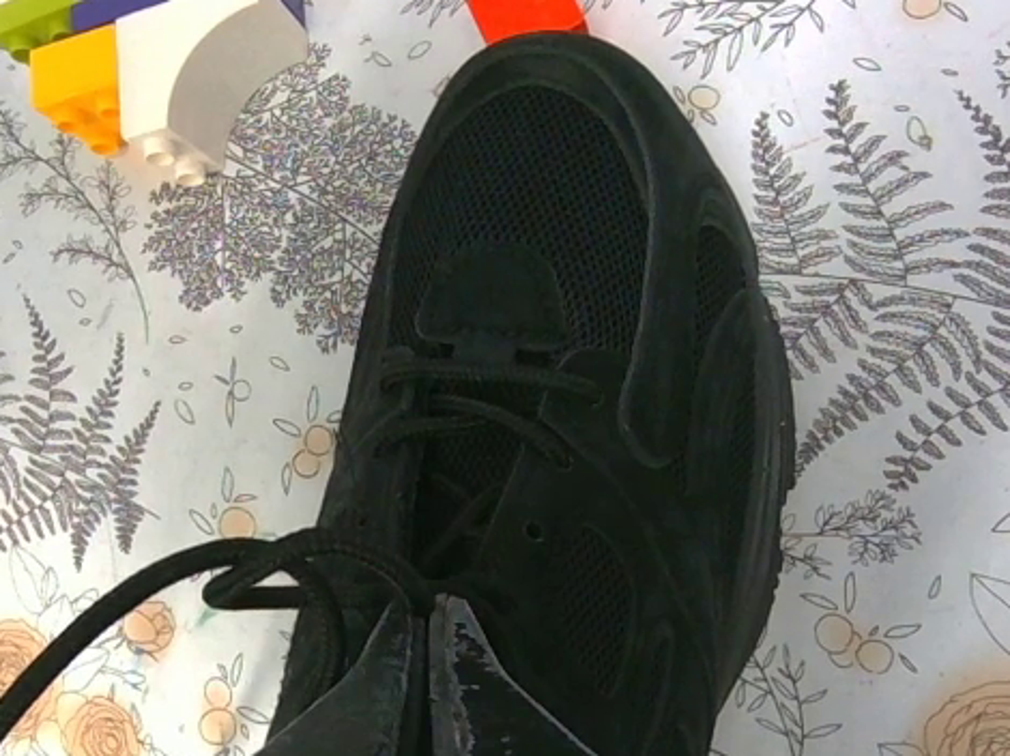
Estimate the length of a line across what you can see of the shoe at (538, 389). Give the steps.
Actual size ≈ 10.2 cm
Edge pixels: (357, 350), (792, 444)
Size in pixels = √((792 − 357)² + (444 − 350)²) = 445 px
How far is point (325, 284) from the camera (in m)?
0.279
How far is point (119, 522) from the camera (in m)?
0.297
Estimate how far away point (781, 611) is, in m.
0.232
